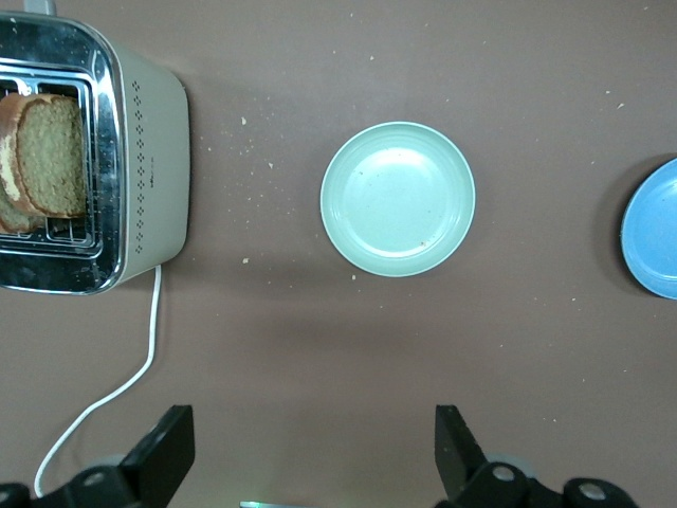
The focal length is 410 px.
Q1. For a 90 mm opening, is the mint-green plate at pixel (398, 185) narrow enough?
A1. No

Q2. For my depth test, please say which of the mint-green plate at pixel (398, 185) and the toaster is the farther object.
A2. mint-green plate

